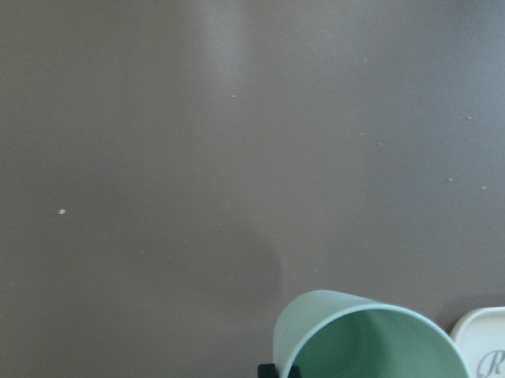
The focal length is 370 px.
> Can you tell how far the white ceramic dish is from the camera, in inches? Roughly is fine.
approximately 11 inches
